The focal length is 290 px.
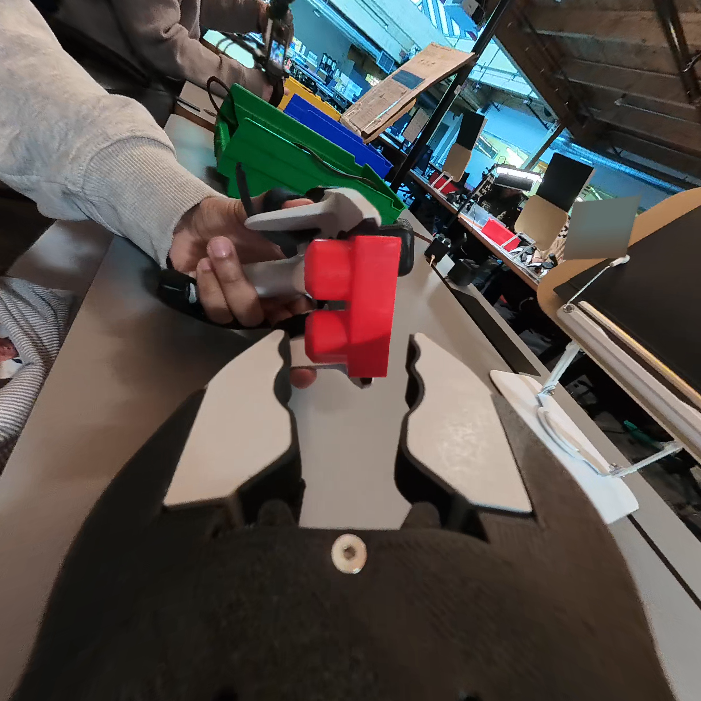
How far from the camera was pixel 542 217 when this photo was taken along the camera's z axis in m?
1.836

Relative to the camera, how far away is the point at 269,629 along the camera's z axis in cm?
4.2

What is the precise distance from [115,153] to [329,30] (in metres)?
6.871

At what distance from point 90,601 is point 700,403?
437 millimetres

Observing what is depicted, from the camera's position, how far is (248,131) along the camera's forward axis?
1.209ft

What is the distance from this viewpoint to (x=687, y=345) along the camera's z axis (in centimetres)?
29.9

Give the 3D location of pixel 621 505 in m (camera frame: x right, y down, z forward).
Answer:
(0.352, 0.202, 0.383)

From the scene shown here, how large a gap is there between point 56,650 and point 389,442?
0.755 ft

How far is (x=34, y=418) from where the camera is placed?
0.479ft

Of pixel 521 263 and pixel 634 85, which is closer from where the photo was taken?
pixel 521 263

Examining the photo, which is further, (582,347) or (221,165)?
(221,165)

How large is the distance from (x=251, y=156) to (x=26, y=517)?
42.3cm

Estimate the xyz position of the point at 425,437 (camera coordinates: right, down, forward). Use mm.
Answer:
(20, 23, 77)

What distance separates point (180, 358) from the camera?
0.210 m

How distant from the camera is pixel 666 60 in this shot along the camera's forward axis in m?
3.896

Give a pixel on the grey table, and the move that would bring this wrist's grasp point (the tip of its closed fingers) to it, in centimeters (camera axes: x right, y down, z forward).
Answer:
(114,379), offset (-14.2, 2.5, 3.2)

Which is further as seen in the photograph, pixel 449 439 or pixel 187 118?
pixel 187 118

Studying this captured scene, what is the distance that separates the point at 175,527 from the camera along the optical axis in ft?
0.188
